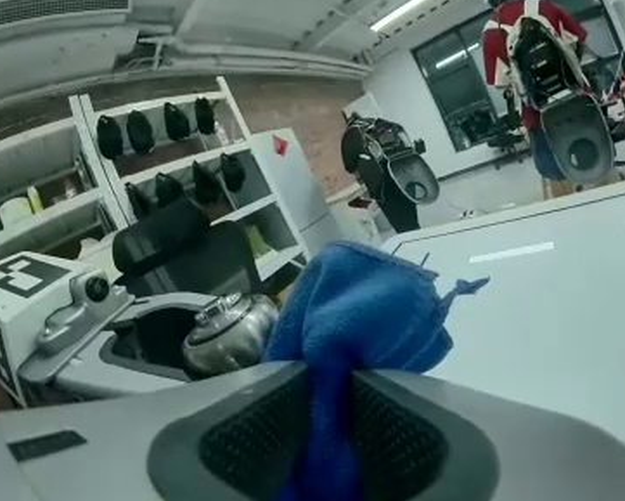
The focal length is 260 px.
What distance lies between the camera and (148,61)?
5.774 feet

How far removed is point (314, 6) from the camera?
2.342 meters

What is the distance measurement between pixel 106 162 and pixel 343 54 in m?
4.210

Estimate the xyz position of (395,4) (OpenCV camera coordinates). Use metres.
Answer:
(1.092, -3.397, 2.650)

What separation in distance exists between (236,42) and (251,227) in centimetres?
237.6

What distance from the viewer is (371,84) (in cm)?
441.7

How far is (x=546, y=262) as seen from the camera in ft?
0.730

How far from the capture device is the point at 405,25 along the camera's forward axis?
335.6 centimetres

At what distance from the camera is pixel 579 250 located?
20.3 cm

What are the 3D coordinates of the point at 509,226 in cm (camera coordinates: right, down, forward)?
(29.2, -3.3, 32.8)

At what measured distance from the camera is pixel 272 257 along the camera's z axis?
184.7cm

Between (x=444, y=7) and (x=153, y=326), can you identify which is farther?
(x=444, y=7)

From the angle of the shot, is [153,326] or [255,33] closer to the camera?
[153,326]

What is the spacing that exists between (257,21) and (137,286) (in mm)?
3005

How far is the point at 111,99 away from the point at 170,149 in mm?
692

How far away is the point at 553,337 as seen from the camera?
0.152m

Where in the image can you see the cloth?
[354, 316]

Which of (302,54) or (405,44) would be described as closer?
(302,54)
